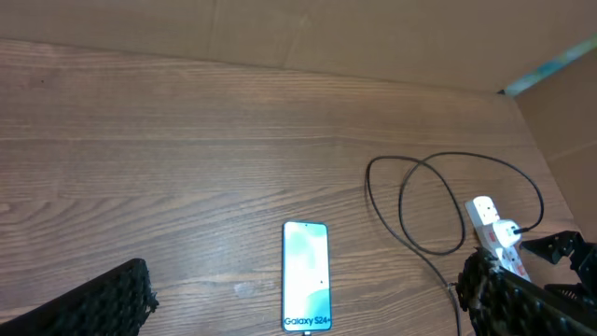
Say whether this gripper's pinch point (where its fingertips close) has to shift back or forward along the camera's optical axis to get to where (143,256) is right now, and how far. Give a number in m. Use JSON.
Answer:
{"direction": "forward", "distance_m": 0.302}

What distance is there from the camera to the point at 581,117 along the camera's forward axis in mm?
760

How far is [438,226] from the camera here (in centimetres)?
60.1

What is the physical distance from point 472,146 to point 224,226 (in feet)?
2.052

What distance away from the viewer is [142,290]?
92mm

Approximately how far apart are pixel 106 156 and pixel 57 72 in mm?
156

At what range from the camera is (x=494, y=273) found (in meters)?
0.077

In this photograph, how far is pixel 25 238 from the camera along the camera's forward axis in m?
0.360

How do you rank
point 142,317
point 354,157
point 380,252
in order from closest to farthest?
1. point 142,317
2. point 380,252
3. point 354,157

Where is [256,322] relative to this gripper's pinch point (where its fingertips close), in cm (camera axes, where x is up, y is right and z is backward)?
(-17.8, -5.8, -32.0)

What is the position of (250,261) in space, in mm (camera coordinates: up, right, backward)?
(-136, -72, -444)

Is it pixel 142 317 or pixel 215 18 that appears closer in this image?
pixel 142 317

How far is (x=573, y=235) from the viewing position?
0.500 m

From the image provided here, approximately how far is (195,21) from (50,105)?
0.243 metres

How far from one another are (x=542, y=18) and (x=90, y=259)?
91.1 centimetres

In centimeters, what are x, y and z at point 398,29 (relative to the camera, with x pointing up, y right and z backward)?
(26.8, 19.1, -57.9)

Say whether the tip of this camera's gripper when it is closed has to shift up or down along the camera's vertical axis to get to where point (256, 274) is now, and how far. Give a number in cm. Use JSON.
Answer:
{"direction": "down", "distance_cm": 12.0}

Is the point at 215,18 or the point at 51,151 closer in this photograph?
the point at 51,151

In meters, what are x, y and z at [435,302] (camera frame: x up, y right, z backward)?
(-0.236, 0.239, -0.530)

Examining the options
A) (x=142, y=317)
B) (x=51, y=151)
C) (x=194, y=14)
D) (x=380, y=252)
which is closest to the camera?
(x=142, y=317)

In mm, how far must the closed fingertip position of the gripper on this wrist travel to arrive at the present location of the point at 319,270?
394

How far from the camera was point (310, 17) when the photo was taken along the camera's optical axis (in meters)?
0.515

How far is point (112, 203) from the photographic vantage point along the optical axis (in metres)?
0.408

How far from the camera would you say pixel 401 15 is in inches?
21.64

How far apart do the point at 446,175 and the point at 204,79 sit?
537 mm

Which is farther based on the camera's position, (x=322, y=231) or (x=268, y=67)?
(x=268, y=67)

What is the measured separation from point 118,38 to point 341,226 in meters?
0.476
